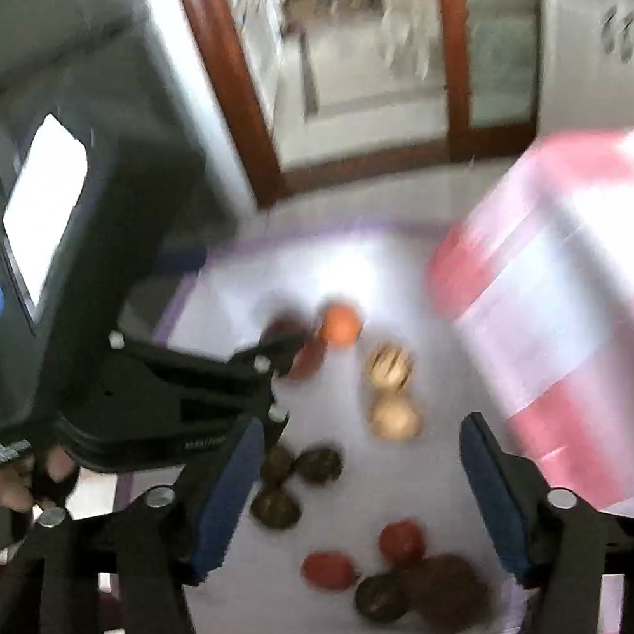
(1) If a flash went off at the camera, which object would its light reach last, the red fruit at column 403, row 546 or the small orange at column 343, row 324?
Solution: the small orange
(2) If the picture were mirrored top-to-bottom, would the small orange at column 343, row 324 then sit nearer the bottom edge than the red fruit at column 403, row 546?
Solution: yes
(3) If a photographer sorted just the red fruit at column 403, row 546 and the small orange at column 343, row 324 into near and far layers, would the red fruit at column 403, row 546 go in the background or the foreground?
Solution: the foreground
